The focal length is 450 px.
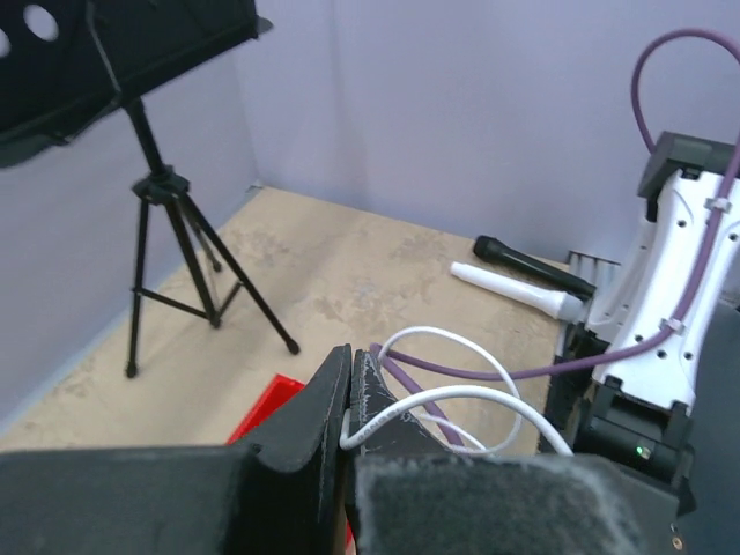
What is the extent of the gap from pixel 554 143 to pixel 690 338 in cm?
52.0

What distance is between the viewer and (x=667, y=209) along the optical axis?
0.355 metres

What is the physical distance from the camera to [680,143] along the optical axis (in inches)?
13.96

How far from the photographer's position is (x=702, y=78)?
623 millimetres

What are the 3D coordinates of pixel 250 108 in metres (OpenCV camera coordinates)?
(-0.278, -0.379, 0.982)

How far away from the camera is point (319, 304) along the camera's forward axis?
2.649 ft

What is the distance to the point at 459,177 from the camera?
2.899 ft

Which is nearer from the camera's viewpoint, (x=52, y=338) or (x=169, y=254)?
(x=52, y=338)

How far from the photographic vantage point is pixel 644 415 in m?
0.336

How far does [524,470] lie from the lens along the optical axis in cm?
3.3

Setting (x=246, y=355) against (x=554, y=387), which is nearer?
(x=554, y=387)

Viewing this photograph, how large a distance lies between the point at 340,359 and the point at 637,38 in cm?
72.1

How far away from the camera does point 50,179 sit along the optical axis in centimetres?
64.5

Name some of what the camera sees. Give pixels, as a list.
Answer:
- thin white cable (463, 392)

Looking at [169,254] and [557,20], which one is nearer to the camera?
[557,20]

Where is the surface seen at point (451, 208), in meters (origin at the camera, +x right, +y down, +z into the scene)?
(0.154, -0.151, 0.938)

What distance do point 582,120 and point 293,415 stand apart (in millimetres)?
780

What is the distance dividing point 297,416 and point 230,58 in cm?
99.3
